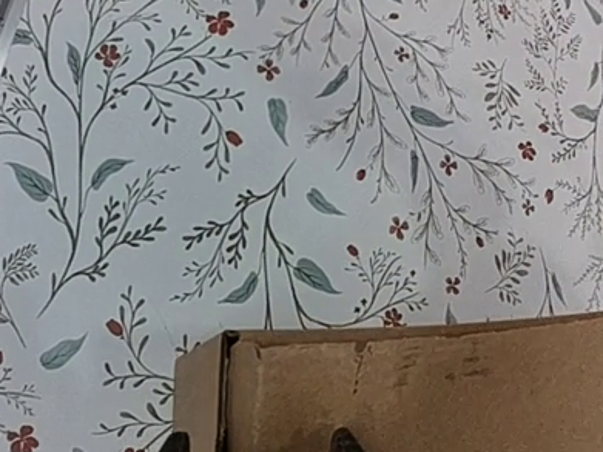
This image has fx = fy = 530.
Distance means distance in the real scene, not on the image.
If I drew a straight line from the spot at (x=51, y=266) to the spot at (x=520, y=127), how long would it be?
The distance is about 34.7cm.
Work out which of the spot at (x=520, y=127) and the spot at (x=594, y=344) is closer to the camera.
That's the spot at (x=594, y=344).
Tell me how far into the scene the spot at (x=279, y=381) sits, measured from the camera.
The spot at (x=279, y=381) sits about 10.0cm away.
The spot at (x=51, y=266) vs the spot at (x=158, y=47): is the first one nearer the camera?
Yes.
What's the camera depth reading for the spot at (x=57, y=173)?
Somewhere near 28.1cm.
